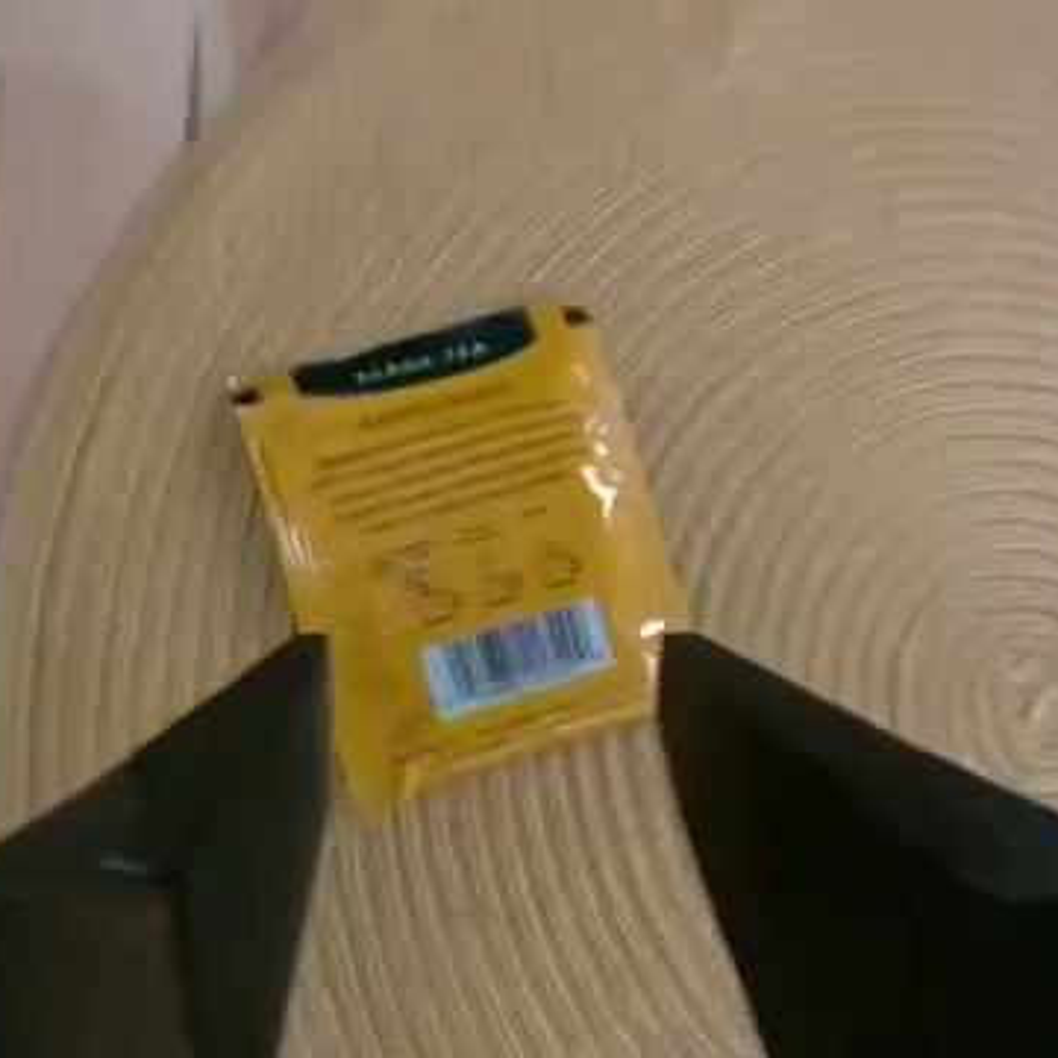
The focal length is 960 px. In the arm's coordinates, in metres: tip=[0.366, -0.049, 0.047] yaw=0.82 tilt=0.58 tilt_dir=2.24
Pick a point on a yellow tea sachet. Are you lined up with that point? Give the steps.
Yellow tea sachet: pixel (454, 545)
Spot straight below the gripper: (455, 699)
Gap right in the image ≈ 0.000 m
Gap up in the image ≈ 0.026 m
Image right, in the arm's axes = (cos(yaw), sin(yaw)) = (cos(0.82), sin(0.82)) = (0.682, 0.731)
Image up, in the arm's axes = (-sin(yaw), cos(yaw)) = (-0.731, 0.682)
Move = gap right × image right + gap up × image up = 0.000 × (0.682, 0.731) + 0.026 × (-0.731, 0.682) = (-0.019, 0.018) m
Goal = tip + move = (0.366, -0.049) + (-0.019, 0.018) = (0.347, -0.031) m
Length of the move = √((-0.019)² + 0.018²) = 0.026 m
Lined up (within 0.02 m)? 0.026 ≥ 0.02, so no
